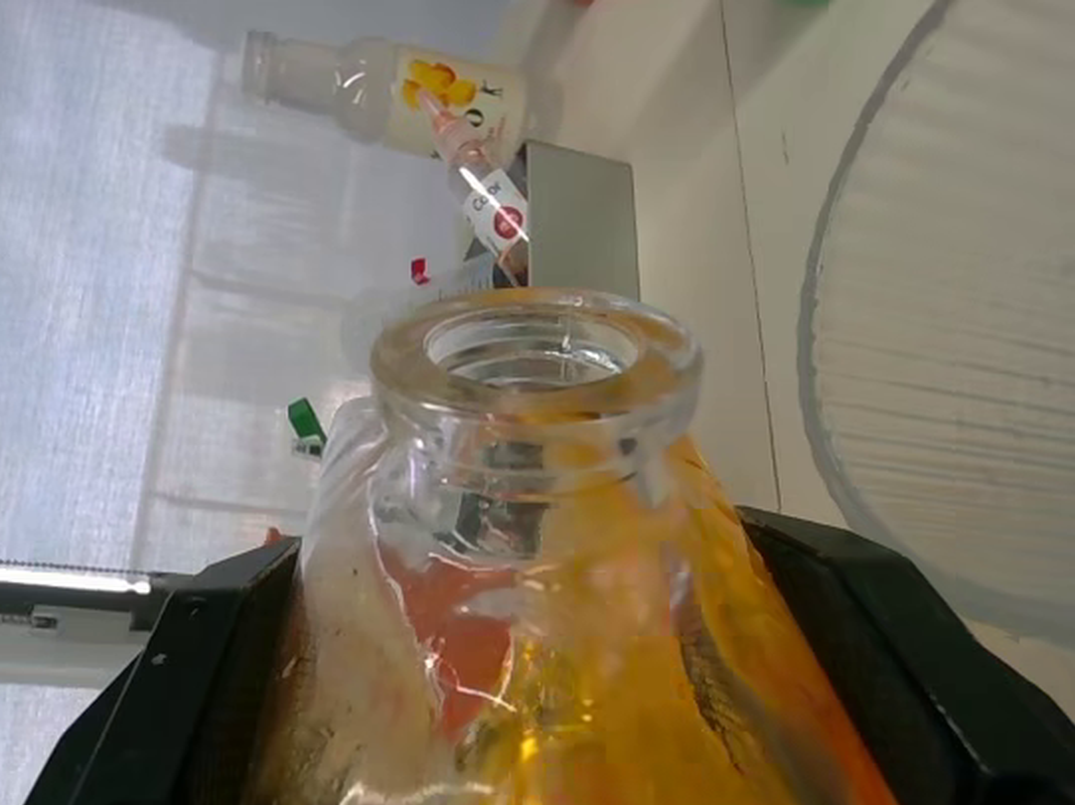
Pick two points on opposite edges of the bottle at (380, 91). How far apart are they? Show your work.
Real size ≈ 17.9 cm
Edge pixels: (243, 60), (528, 126)
Apparent size = √((528 - 243)² + (126 - 60)²) = 293 px
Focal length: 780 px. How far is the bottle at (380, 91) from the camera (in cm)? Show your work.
Distance = focal length × real size / apparent size = 780 × 17.9 / 293 = 47.7 cm
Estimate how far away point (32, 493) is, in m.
0.700
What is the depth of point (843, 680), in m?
0.070
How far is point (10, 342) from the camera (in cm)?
74.2
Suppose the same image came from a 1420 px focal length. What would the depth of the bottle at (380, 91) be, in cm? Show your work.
Distance = focal length × real size / apparent size = 1420 × 17.9 / 293 = 86.8 cm
